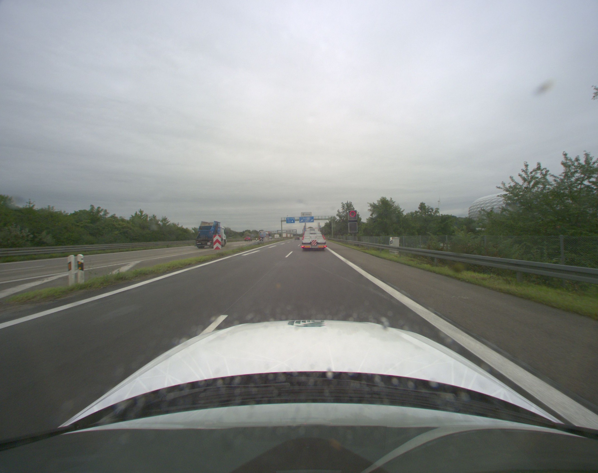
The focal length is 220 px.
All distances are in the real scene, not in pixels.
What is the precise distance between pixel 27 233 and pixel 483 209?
3393 cm

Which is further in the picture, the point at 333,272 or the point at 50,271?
the point at 50,271

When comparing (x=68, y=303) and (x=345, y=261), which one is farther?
(x=345, y=261)

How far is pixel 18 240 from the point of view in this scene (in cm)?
1842

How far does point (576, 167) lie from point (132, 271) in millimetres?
20900

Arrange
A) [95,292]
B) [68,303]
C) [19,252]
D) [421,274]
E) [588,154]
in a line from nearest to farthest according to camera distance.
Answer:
[68,303] < [95,292] < [421,274] < [588,154] < [19,252]

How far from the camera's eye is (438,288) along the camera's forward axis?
20.8 feet

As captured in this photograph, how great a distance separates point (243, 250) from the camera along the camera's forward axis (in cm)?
2398

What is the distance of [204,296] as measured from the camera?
5853 mm

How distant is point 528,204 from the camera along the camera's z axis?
1322 cm

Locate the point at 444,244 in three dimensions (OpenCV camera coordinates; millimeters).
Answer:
(8104, 535, 12885)

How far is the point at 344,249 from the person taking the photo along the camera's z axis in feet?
78.8

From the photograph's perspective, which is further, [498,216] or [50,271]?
[498,216]

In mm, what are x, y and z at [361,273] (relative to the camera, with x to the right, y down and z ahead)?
(2385, 1528, 9140)

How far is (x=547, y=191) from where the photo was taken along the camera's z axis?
12521 millimetres

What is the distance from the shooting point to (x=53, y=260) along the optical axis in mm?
16736

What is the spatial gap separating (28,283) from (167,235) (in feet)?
114

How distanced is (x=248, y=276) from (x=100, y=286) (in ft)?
14.9

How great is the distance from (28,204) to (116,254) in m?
10.9

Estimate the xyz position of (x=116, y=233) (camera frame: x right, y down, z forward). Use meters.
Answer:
(-23.16, -0.22, 27.78)

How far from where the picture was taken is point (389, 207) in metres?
45.7

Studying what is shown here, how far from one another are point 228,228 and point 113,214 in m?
23.7

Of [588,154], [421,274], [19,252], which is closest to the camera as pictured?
[421,274]
